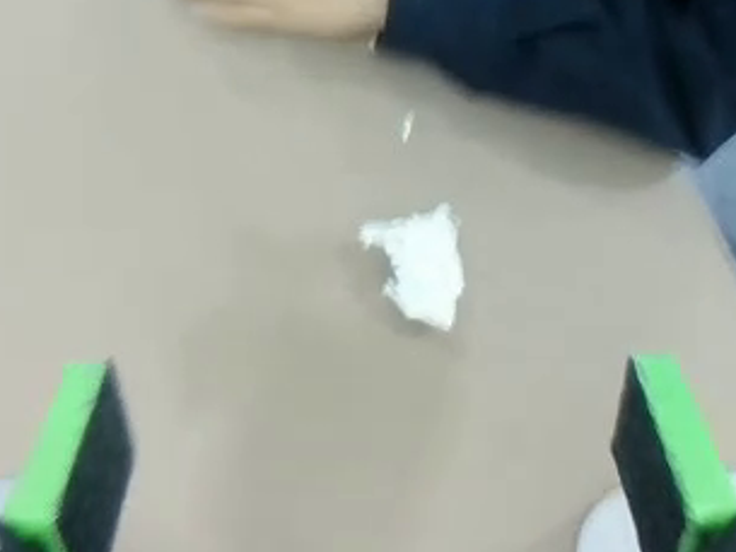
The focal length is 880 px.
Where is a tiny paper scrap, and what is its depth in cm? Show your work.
Pixel: (418, 247)
Edge pixels: (405, 217), (431, 327)
Size in pixels = √((431 - 405)² + (327 - 217)²) = 113 px
True size ≈ 7.5 cm
Distance = focal length × true size / size in pixels = 880 × 7.5 / 113 = 58.4 cm
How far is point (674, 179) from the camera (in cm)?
63.0
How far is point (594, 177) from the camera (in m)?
0.618
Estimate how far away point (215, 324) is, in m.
0.554
